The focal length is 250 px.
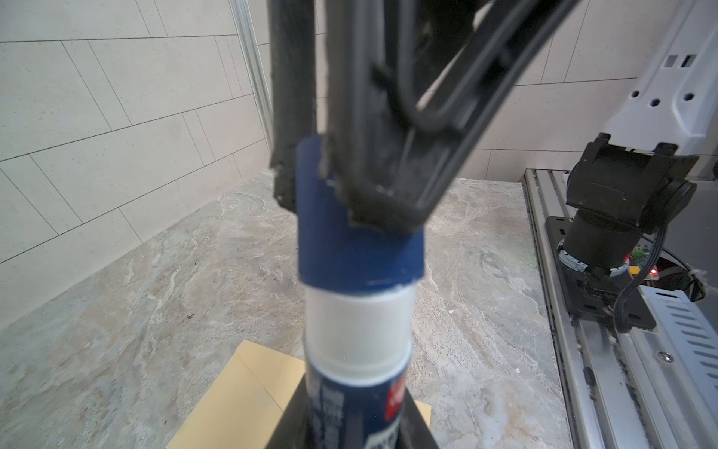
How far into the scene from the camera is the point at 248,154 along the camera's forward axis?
774 mm

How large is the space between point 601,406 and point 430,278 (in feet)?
0.639

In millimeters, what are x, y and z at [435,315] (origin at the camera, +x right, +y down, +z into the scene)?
(110, 89, 311)

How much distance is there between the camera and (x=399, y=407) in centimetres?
6.1

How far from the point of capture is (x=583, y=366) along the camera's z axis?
25.1 cm

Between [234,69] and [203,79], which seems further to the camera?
[234,69]

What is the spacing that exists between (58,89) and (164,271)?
0.330 metres

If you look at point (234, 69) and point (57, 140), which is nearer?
point (57, 140)

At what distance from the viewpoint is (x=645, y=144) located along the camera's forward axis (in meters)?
0.236

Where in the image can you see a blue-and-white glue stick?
[357, 338]

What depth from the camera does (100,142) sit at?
474 mm

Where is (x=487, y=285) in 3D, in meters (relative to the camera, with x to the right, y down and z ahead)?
(0.191, 0.060, 0.338)

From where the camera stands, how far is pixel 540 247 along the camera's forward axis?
38.7 cm

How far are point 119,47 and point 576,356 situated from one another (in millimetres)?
836

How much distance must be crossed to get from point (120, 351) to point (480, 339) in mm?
443

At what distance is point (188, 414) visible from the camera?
0.253 m

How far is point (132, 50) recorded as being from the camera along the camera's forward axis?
49.4 cm

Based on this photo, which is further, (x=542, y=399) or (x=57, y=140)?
(x=57, y=140)
